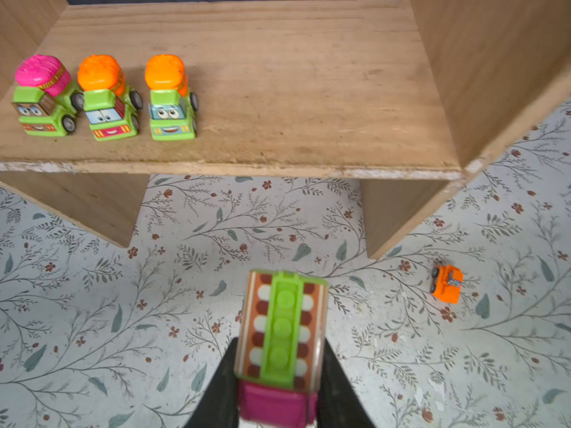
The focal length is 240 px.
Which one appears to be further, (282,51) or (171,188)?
(171,188)

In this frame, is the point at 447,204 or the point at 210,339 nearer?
the point at 210,339

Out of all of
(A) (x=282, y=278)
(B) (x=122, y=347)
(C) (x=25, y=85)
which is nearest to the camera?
(A) (x=282, y=278)

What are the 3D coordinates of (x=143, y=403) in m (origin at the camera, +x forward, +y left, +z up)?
(0.292, 0.177, -0.219)

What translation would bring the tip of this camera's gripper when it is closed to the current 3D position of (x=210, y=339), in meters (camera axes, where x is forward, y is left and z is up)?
(0.226, 0.097, -0.106)

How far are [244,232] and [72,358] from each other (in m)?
0.276

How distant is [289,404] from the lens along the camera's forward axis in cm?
6.8

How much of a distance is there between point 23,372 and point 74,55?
37.7cm

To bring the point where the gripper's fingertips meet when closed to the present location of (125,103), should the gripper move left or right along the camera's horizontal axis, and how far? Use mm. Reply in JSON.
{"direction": "left", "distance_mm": 117}

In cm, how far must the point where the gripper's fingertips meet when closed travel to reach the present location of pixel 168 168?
14.6

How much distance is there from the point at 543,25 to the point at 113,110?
9.56 inches

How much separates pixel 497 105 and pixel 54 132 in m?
0.294

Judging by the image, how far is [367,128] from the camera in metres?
0.182

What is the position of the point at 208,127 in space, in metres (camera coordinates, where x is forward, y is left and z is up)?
(0.187, 0.060, 0.063)

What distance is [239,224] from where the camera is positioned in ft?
1.266

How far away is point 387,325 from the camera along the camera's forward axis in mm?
325

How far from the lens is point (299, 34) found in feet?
0.752

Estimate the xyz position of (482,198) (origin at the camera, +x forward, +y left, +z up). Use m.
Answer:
(0.399, -0.317, 0.024)

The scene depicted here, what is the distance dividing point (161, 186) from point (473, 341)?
20.13 inches

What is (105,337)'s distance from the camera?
1.055 ft

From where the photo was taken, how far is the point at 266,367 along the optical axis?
0.068 meters

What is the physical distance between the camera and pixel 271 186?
0.413 m

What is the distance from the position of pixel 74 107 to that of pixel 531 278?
562 mm

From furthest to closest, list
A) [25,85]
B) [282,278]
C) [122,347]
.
[122,347] → [25,85] → [282,278]

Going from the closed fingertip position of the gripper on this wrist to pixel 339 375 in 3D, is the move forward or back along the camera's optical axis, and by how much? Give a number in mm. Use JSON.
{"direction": "back", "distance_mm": 20}

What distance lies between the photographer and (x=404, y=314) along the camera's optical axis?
1.084ft

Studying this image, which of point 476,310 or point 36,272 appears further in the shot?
point 36,272
